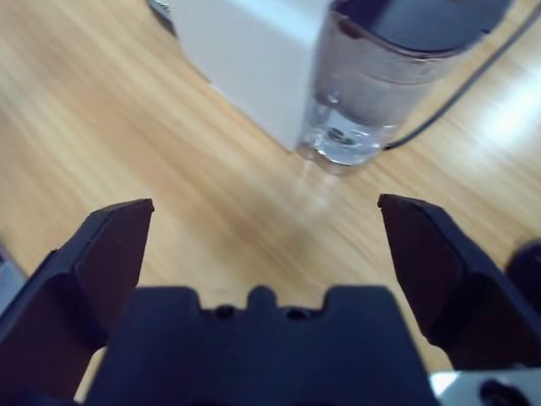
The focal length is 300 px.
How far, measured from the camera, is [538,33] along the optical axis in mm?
370

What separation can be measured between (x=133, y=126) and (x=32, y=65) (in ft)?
0.518

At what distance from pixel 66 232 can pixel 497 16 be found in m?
0.372

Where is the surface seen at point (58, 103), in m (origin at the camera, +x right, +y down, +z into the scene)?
(-0.241, -0.113, 0.338)

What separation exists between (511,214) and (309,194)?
201mm

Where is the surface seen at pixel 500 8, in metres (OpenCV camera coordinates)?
(0.120, -0.102, 0.161)

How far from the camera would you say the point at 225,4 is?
0.216m

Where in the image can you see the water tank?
(384, 70)

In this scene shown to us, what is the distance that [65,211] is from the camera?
0.991 feet

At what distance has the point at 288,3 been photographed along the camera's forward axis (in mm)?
177

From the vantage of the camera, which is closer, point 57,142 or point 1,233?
point 1,233

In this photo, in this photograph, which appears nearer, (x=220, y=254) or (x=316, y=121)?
(x=316, y=121)

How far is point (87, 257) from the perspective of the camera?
0.248 ft

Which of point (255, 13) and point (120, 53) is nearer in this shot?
point (255, 13)

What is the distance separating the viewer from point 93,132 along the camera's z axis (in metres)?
0.328

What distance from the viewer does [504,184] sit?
31.6 centimetres

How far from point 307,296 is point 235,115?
0.206 m

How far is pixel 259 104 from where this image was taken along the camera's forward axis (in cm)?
29.0
